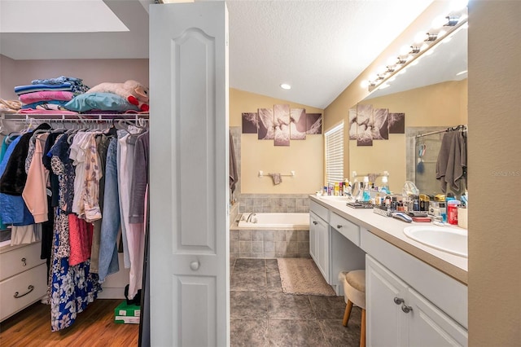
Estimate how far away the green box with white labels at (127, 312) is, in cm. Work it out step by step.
Edges: (114, 312), (140, 312)
Real size: about 21.4 cm
Size in the image = 140 - 114 = 26 px
Focal length: about 190 px
Depth = focal length * real size / size in the image = 190 * 21.4 / 26 = 156.4 cm
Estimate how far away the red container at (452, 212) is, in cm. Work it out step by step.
Edges: (452, 202), (452, 224)
Real size: about 13.6 cm
Size in the image = 224 - 202 = 22 px
Depth = focal length * real size / size in the image = 190 * 13.6 / 22 = 117.5 cm
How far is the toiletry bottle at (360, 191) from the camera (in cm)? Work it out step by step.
Edges: (361, 182), (359, 201)
Real size: about 22.0 cm
Size in the image = sqrt((361 - 359)^2 + (201 - 182)^2) = 19 px
Depth = focal length * real size / size in the image = 190 * 22.0 / 19 = 220.0 cm
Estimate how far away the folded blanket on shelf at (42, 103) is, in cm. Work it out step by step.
Edges: (21, 106), (68, 102)
Real size: about 38.6 cm
Size in the image = sqrt((68 - 21)^2 + (106 - 102)^2) = 47 px
Depth = focal length * real size / size in the image = 190 * 38.6 / 47 = 156.0 cm
